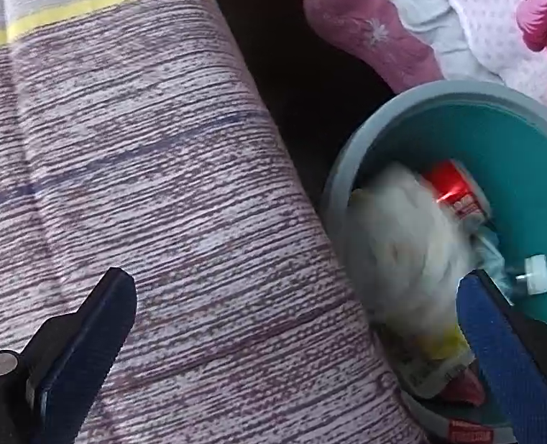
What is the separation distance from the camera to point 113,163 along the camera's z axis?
0.17 m

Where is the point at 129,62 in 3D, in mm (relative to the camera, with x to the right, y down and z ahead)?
(-65, -69, 180)

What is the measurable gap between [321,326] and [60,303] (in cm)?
9.7

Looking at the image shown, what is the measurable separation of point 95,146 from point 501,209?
0.34 metres

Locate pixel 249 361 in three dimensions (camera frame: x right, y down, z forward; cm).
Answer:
(-0.9, 5.0, 15.3)

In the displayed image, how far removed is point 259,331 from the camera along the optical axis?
0.514ft

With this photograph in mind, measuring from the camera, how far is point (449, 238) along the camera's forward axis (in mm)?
280

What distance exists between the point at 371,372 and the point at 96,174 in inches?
5.14

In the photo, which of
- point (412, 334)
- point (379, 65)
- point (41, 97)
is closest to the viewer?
point (41, 97)

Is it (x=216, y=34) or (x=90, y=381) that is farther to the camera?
(x=216, y=34)

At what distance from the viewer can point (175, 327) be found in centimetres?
15.4

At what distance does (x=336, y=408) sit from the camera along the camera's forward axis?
150 mm

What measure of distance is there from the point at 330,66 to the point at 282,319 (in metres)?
0.75

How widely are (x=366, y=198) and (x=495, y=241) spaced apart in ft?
0.40

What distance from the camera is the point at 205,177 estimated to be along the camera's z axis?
170 mm

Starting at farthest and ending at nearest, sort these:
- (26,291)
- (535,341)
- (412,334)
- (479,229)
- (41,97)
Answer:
1. (479,229)
2. (412,334)
3. (41,97)
4. (26,291)
5. (535,341)

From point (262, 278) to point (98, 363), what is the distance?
0.258ft

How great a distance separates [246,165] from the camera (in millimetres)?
173

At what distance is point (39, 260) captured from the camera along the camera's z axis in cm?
15.4

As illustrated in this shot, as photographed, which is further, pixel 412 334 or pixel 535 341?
pixel 412 334

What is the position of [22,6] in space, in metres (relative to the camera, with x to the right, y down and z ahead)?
(-0.132, -0.106, 0.181)

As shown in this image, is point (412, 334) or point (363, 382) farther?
point (412, 334)

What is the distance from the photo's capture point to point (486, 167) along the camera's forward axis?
1.101ft
